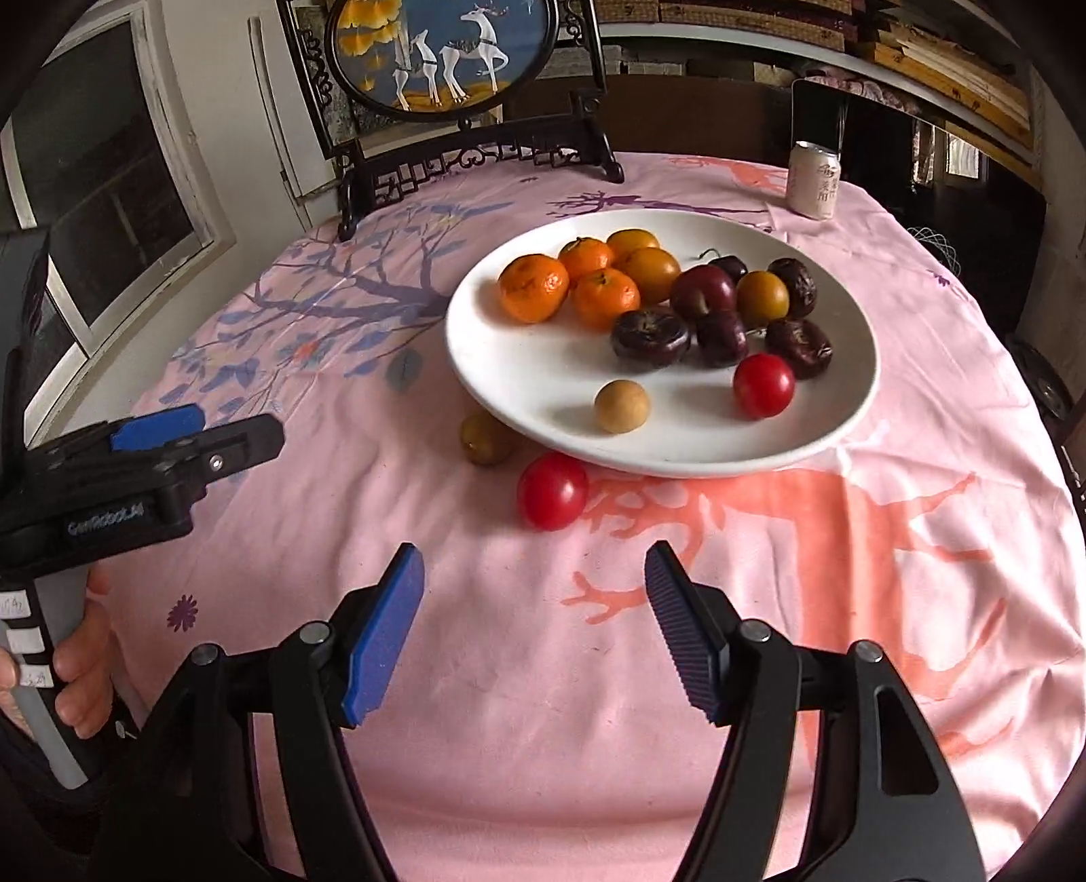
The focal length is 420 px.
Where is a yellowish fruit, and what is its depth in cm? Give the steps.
Pixel: (484, 437)
Edge pixels: (461, 422), (507, 458)
Span in the image = √((507 − 461)² + (458 − 422)²) = 58 px
True span ≈ 2.7 cm
Distance from the camera = focal length × true span / span in the image = 420 × 2.7 / 58 = 19.6 cm
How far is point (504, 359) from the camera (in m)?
0.229
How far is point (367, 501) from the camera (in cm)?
19.3
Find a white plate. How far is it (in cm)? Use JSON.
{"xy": [515, 366], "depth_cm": 22.7}
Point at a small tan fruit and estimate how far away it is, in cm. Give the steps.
Pixel: (622, 405)
Edge pixels: (594, 415), (649, 397)
Span in the image = √((649 − 594)² + (415 − 397)²) = 58 px
True span ≈ 2.5 cm
Distance from the camera = focal length × true span / span in the image = 420 × 2.5 / 58 = 18.1 cm
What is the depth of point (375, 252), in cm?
40.6
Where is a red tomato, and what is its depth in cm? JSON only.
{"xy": [763, 385], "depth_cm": 16.8}
